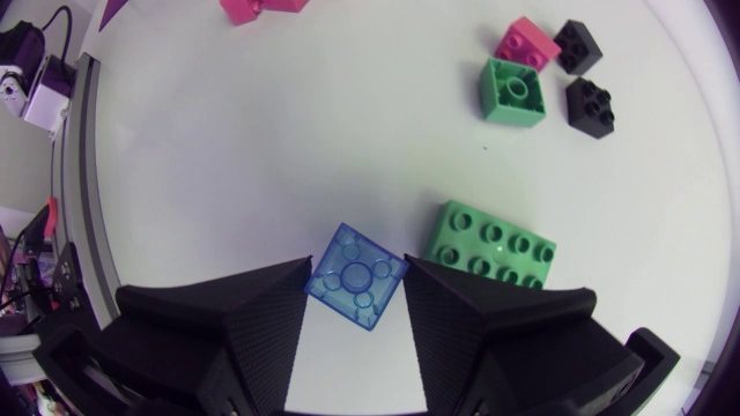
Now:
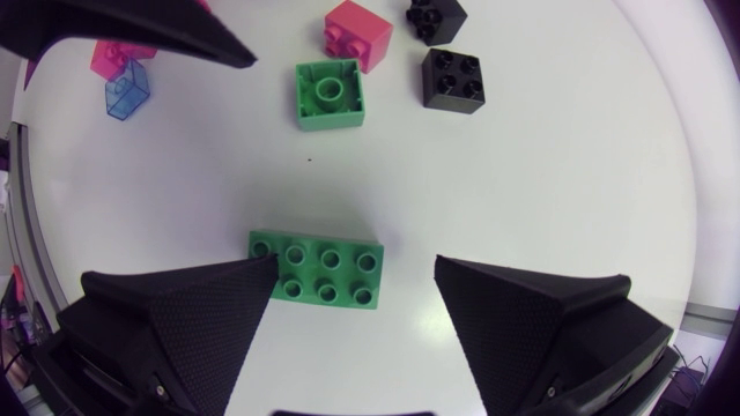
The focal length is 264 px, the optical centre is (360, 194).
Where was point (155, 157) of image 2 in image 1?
[302, 109]
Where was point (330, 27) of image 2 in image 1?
[513, 34]
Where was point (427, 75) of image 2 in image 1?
[574, 98]
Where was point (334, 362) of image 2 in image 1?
hidden
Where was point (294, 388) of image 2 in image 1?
[411, 388]
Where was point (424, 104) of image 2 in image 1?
[569, 122]
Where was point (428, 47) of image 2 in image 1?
[571, 75]
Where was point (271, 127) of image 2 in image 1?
[450, 109]
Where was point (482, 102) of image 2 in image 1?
[611, 130]
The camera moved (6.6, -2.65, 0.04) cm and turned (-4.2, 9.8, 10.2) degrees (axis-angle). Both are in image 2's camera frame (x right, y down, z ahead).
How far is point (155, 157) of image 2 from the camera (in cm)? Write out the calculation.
Same point in image 1: (302, 109)
Lens distortion: too large to triangulate
Depth ≈ 13.1 cm
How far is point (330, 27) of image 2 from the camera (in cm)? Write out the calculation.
Same point in image 1: (513, 34)
Lens distortion: too large to triangulate
Depth ≈ 11.6 cm
